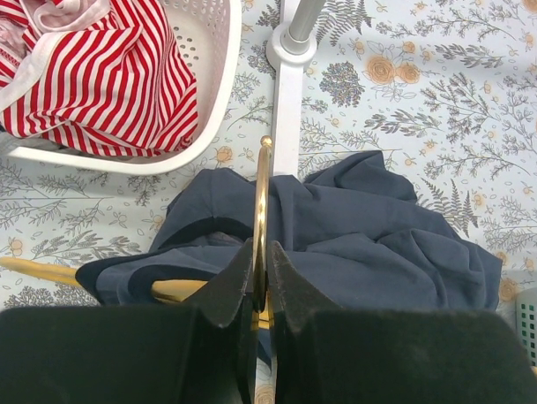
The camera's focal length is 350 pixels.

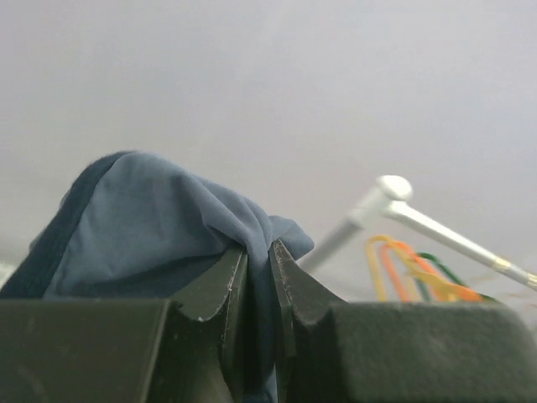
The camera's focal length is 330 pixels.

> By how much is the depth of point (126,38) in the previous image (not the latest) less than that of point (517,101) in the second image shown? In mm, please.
231 millimeters.
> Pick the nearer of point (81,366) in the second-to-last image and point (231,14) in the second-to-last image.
Point (81,366) in the second-to-last image.
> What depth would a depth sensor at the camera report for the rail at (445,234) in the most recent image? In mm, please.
407 millimeters.
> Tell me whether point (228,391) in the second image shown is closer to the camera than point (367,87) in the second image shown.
Yes.
